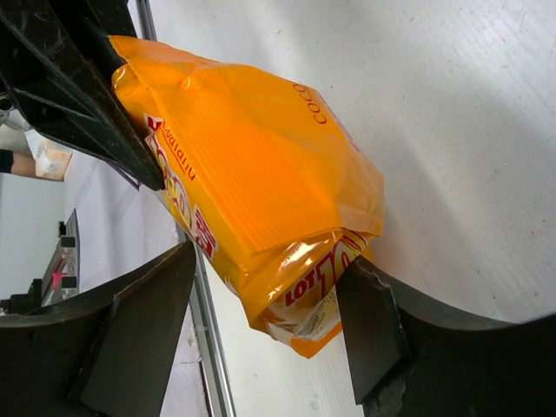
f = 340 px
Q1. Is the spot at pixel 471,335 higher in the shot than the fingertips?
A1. No.

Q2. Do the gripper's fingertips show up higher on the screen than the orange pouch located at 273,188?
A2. No.

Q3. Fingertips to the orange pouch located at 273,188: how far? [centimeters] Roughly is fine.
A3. 6 centimeters.

